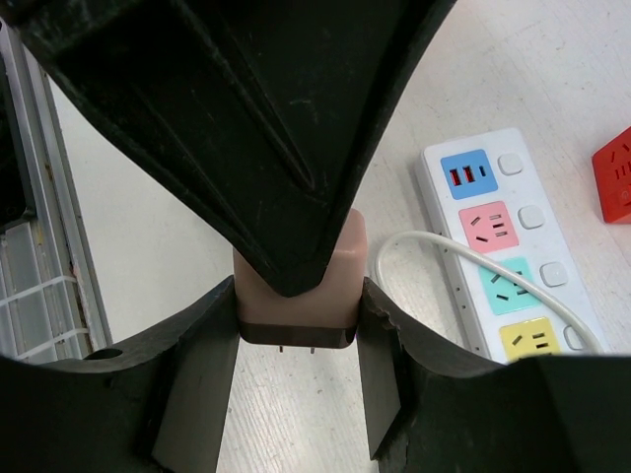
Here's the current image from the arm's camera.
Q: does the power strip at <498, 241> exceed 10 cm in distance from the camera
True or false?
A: true
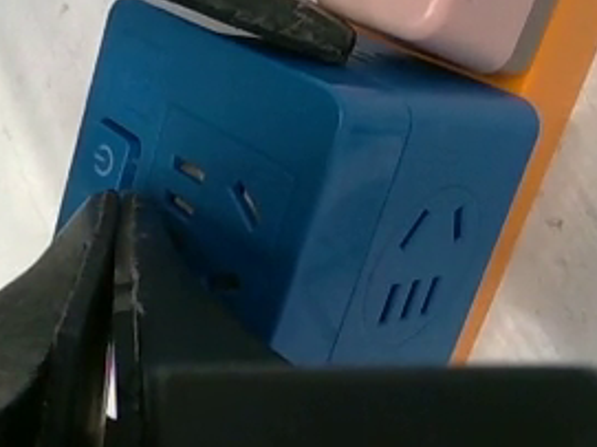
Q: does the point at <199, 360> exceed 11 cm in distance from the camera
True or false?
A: false
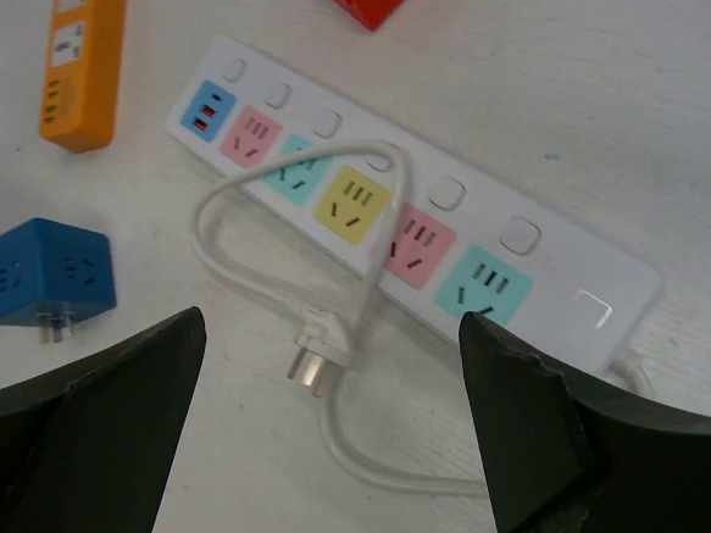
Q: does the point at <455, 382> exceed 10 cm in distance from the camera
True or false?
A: true
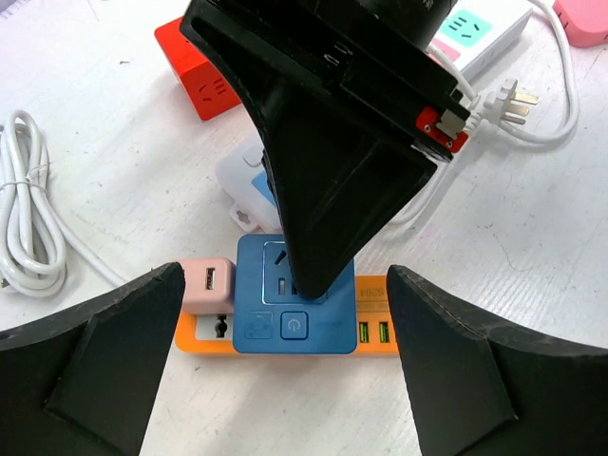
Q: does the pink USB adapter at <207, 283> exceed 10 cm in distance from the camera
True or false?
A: true
